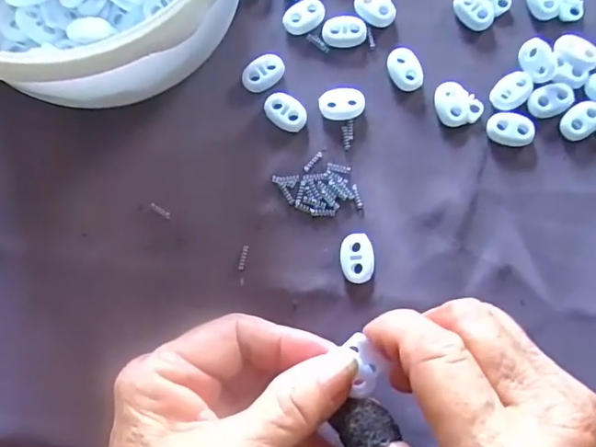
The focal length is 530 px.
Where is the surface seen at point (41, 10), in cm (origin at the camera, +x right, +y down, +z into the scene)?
(-12.0, -10.0, 24.9)

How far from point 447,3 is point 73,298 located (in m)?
0.240

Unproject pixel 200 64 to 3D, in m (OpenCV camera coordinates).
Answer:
(-0.049, -0.080, 0.268)

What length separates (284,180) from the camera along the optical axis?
10.22 inches

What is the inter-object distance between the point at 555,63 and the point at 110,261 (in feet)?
0.781

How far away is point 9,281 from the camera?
25.4cm

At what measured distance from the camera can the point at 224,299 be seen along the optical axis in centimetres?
25.2

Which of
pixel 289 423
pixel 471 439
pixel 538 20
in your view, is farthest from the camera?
pixel 538 20

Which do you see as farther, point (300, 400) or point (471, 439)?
point (300, 400)

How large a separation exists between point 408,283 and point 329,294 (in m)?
0.037

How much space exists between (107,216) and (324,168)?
0.108m

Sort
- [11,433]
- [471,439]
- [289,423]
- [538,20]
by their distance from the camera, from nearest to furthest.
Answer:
[471,439] → [289,423] → [11,433] → [538,20]

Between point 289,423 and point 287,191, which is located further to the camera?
point 287,191

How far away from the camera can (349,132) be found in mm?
265

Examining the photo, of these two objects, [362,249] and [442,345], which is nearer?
[442,345]

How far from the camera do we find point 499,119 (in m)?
0.261

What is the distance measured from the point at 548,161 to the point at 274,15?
0.158 m

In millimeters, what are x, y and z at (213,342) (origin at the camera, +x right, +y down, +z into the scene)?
(-32, 45, 202)

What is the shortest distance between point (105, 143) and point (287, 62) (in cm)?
10.0

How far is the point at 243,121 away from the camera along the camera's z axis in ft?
0.877

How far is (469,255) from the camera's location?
0.252 metres

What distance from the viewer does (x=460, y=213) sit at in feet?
0.835

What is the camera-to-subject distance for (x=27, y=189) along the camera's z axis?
26.1cm
